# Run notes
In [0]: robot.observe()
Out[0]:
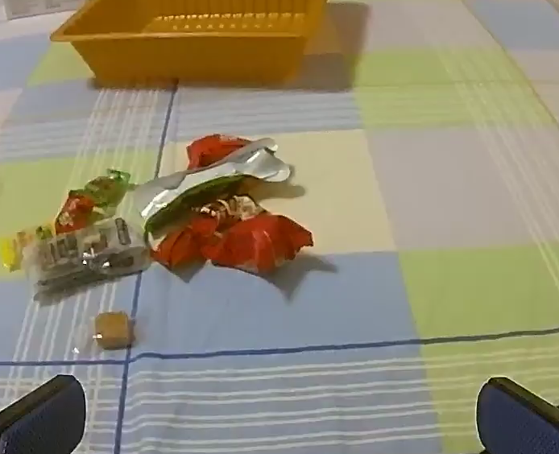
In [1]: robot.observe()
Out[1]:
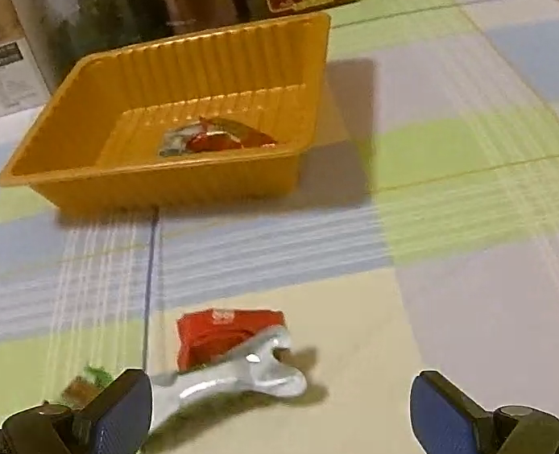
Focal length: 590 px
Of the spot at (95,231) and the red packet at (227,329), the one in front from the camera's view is the red packet at (227,329).
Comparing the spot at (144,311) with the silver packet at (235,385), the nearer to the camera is the silver packet at (235,385).
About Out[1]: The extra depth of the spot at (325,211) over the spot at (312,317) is 6.8 centimeters.
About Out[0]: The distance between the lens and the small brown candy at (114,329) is 35.9 centimeters.
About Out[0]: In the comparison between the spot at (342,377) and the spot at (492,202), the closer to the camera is the spot at (342,377).
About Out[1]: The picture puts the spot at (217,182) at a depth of 46.1 centimeters.
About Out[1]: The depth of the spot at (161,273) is 44.9 centimeters.
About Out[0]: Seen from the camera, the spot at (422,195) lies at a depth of 44.0 centimeters.
